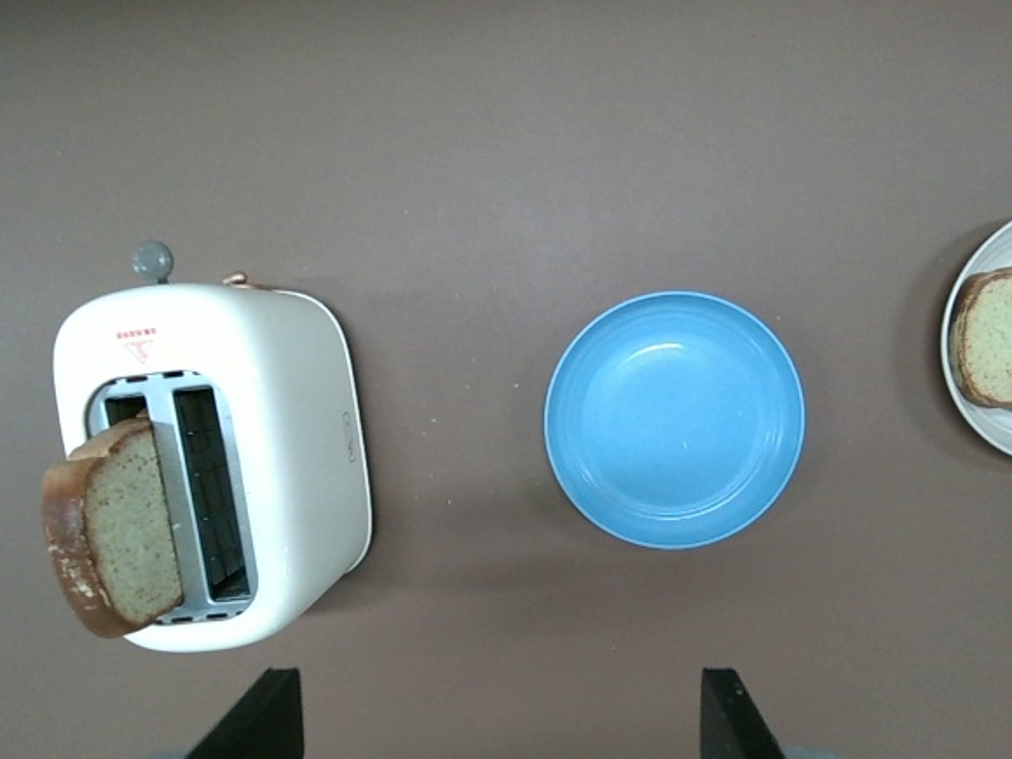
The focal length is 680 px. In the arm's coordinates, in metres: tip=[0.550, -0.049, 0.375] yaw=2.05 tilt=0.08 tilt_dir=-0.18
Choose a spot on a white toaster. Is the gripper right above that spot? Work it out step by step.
White toaster: pixel (239, 374)
Spot straight below the gripper: (557, 433)
Gap right in the image ≈ -0.177 m
Gap up in the image ≈ 0.060 m
Image right, in the arm's axes = (cos(yaw), sin(yaw)) = (cos(2.05), sin(2.05)) = (-0.461, 0.887)
Image up, in the arm's axes = (-sin(yaw), cos(yaw)) = (-0.887, -0.461)
Move = gap right × image right + gap up × image up = -0.177 × (-0.461, 0.887) + 0.060 × (-0.887, -0.461) = (0.028, -0.185) m
Goal = tip + move = (0.550, -0.049) + (0.028, -0.185) = (0.578, -0.234) m
Length of the move = √(0.028² + (-0.185)²) = 0.187 m
Lined up (within 0.02 m)? 0.187 ≥ 0.02, so no
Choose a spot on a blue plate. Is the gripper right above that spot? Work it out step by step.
Blue plate: pixel (674, 409)
Spot straight below the gripper: (557, 433)
Gap right in the image ≈ 0.092 m
Gap up in the image ≈ 0.017 m
Image right, in the arm's axes = (cos(yaw), sin(yaw)) = (cos(2.05), sin(2.05)) = (-0.461, 0.887)
Image up, in the arm's axes = (-sin(yaw), cos(yaw)) = (-0.887, -0.461)
Move = gap right × image right + gap up × image up = 0.092 × (-0.461, 0.887) + 0.017 × (-0.887, -0.461) = (-0.057, 0.074) m
Goal = tip + move = (0.550, -0.049) + (-0.057, 0.074) = (0.493, 0.025) m
Length of the move = √((-0.057)² + 0.074²) = 0.093 m
Lined up (within 0.02 m)? 0.093 ≥ 0.02, so no
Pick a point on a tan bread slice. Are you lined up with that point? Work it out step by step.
Tan bread slice: pixel (105, 506)
Spot straight below the gripper: (557, 433)
Gap right in the image ≈ -0.225 m
Gap up in the image ≈ -0.003 m
Image right, in the arm's axes = (cos(yaw), sin(yaw)) = (cos(2.05), sin(2.05)) = (-0.461, 0.887)
Image up, in the arm's axes = (-sin(yaw), cos(yaw)) = (-0.887, -0.461)
Move = gap right × image right + gap up × image up = -0.225 × (-0.461, 0.887) + (-0.003) × (-0.887, -0.461) = (0.106, -0.198) m
Goal = tip + move = (0.550, -0.049) + (0.106, -0.198) = (0.656, -0.247) m
Length of the move = √(0.106² + (-0.198)²) = 0.225 m
Lined up (within 0.02 m)? 0.225 ≥ 0.02, so no
